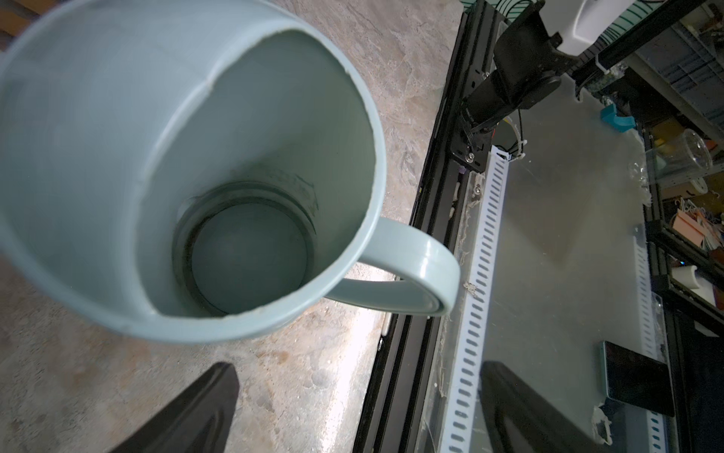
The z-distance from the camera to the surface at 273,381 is 24.4 cm.
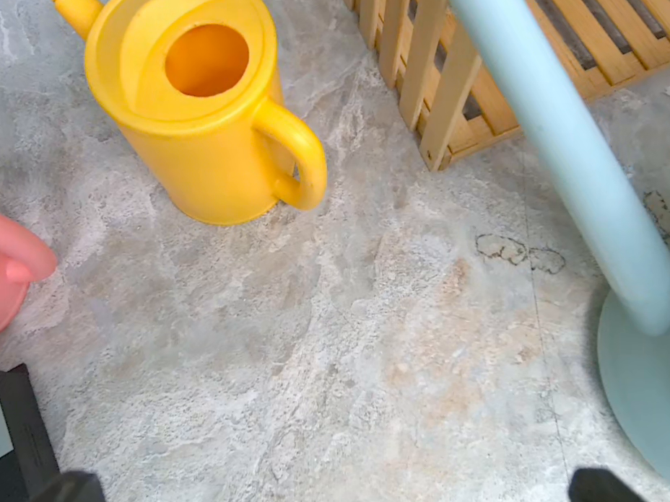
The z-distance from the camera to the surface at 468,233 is 32.7 cm.
